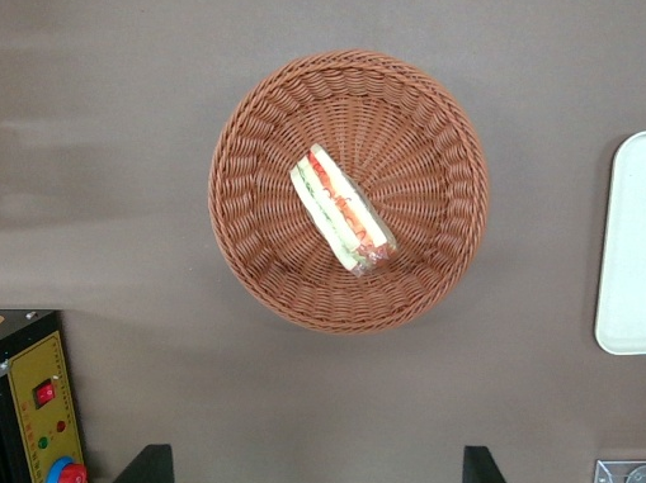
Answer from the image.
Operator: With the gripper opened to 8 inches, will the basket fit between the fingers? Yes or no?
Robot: No
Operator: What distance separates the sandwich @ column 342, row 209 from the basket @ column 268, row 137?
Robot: 5.3 inches
